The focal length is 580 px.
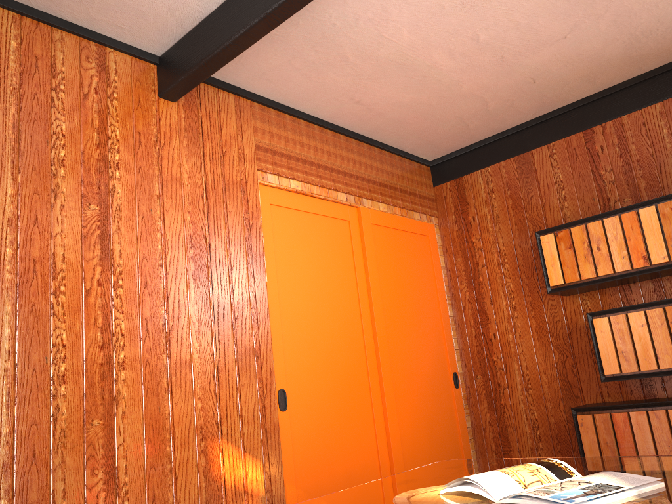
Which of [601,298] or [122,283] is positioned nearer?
[122,283]

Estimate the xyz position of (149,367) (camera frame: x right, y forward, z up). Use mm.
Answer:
(-764, 2381, -474)

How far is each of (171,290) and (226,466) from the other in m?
0.80

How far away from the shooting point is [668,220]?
3075mm

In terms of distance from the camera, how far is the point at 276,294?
3058 millimetres

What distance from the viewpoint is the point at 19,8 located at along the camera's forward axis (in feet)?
7.63

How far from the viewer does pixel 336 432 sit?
3.15 meters

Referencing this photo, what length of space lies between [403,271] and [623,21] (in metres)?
1.92

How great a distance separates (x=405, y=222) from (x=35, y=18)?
8.34 feet

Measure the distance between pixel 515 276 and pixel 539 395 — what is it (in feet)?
2.59

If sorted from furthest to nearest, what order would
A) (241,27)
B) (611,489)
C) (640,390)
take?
(640,390)
(241,27)
(611,489)

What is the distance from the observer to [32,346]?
6.79 feet

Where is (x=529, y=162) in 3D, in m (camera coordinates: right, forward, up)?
(1.32, 3.97, 0.61)

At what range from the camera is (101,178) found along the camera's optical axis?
243 cm

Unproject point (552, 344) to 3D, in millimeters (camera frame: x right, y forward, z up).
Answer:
(1394, 3740, -593)

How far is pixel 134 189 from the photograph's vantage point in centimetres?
253

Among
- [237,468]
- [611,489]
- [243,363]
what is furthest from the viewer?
[243,363]

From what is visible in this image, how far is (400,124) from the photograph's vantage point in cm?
381

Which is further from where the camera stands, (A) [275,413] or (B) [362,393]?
(B) [362,393]

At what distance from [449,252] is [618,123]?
1.41 meters

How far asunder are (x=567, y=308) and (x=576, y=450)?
2.86ft

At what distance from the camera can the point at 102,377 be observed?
223 centimetres

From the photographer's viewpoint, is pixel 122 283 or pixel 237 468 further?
pixel 237 468
